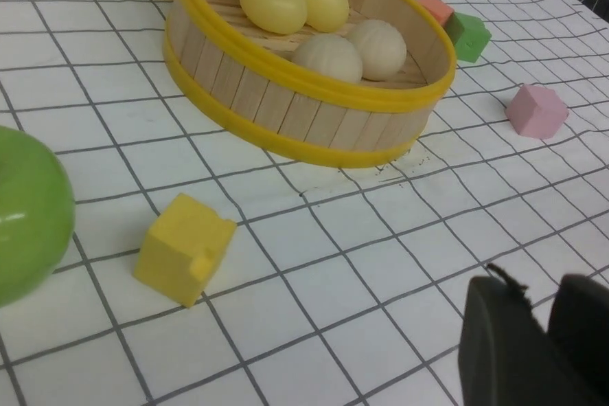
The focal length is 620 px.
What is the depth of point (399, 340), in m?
0.34
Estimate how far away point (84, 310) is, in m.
0.29
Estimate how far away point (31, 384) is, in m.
0.26
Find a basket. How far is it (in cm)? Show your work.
Location: (331, 123)
Edge pixels: (173, 1), (434, 104)
Size in the image = sqrt((434 - 173)^2 + (104 - 1)^2) = 281 px
True size: about 19.5 cm
Depth = focal length * true size / size in the image = 620 * 19.5 / 281 = 43.0 cm
